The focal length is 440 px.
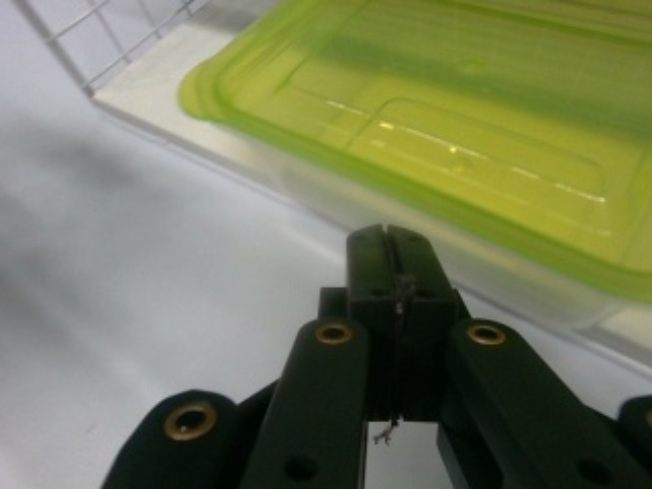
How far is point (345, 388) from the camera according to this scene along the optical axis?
6.2cm

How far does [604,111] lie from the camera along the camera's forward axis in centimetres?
17.0

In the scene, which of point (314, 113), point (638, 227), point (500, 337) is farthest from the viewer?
point (314, 113)

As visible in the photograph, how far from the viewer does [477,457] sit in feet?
0.222

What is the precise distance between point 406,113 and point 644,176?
0.092 metres

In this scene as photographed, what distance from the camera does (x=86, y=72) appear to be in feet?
0.826

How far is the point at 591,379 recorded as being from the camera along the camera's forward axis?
0.132 m

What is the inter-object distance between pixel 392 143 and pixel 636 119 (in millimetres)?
94

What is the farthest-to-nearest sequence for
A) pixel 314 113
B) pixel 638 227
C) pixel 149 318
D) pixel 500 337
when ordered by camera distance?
pixel 314 113, pixel 149 318, pixel 638 227, pixel 500 337

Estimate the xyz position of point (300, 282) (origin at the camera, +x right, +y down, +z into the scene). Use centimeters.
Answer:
(-0.9, 1.4, 16.9)

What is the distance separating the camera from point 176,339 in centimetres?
16.4

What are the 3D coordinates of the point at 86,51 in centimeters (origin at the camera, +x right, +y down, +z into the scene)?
(-13.9, -11.2, 26.0)

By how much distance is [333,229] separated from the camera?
0.179m

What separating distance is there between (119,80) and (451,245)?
20.5cm

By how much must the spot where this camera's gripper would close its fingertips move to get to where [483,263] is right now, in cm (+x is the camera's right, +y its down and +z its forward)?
(3.1, -0.1, 0.7)

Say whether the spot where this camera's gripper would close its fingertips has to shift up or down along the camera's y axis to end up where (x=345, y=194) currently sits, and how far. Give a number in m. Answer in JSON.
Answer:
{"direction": "up", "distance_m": 0.025}

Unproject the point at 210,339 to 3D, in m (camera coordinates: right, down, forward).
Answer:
(-0.042, 0.034, 0.162)

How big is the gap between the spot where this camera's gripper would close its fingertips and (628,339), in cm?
7.8

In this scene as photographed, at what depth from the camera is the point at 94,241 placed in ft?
0.650

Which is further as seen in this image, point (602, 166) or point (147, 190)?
point (147, 190)

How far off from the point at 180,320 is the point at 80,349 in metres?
0.039

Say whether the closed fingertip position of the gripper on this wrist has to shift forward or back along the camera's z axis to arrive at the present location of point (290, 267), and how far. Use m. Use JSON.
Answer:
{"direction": "forward", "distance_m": 0.061}

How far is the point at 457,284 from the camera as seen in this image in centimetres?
14.8

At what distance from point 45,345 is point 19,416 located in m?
0.026

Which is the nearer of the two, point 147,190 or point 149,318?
point 149,318

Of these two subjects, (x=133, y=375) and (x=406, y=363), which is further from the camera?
(x=133, y=375)

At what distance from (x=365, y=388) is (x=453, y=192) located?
11.5 centimetres
